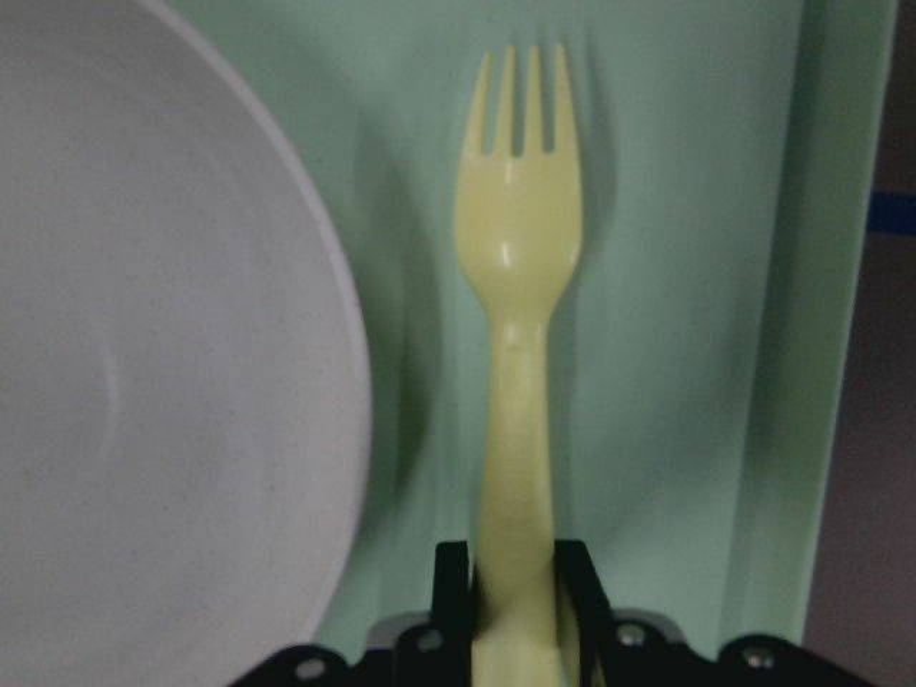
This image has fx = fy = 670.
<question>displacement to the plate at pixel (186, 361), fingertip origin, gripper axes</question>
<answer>7.8 cm left, 5.4 cm up, 0.3 cm forward</answer>
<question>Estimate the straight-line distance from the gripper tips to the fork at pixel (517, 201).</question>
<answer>approx. 9.1 cm</answer>
